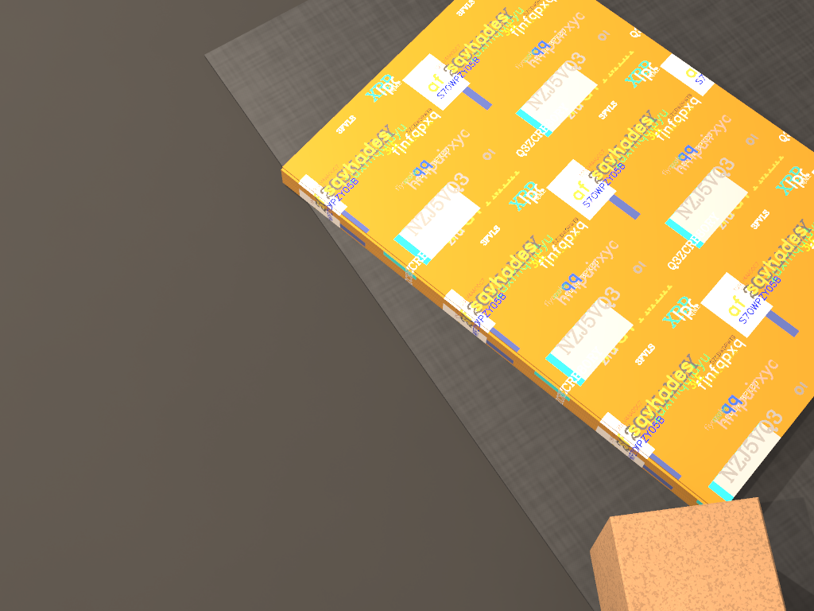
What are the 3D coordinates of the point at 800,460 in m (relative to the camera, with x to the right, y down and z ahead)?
(0.161, 0.063, 0.565)

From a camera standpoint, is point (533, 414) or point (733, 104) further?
point (733, 104)

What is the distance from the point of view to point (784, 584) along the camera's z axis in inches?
21.44

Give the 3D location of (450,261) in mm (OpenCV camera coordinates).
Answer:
(18, -19, 584)

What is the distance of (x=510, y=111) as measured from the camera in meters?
0.613

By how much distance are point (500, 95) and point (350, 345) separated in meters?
0.133

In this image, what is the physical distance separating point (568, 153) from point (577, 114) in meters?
0.020

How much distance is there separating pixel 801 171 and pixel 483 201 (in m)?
0.141

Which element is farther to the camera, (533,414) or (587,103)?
(587,103)

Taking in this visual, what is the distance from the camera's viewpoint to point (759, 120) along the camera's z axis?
2.012 feet

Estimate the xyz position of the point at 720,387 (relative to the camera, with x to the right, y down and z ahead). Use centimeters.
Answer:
(12.8, 3.4, 56.3)

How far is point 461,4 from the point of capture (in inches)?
25.01

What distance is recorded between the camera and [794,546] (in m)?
0.551

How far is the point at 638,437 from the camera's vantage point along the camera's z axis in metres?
0.554

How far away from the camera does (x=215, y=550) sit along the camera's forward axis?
54.8cm

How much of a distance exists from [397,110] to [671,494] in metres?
0.205

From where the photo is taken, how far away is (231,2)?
651 mm

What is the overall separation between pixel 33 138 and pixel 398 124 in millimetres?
165

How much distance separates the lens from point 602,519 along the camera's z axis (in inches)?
21.80

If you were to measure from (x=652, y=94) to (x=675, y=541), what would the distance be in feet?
0.715

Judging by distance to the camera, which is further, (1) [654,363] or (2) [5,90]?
(2) [5,90]
